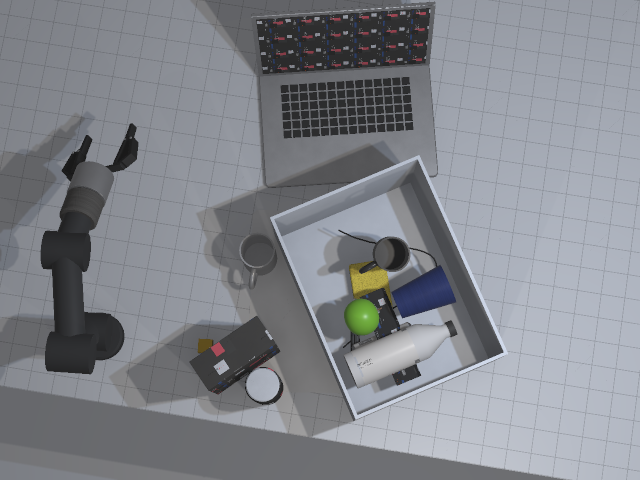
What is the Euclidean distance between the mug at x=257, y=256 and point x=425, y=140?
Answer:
1.4 feet
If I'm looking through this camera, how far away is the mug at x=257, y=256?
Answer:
8.4 feet
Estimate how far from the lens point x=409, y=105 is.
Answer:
8.5 feet
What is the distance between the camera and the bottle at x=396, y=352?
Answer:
7.8 feet
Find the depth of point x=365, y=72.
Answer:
8.6 feet
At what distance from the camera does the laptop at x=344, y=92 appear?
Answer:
8.5 feet
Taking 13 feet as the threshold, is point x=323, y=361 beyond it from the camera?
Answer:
No
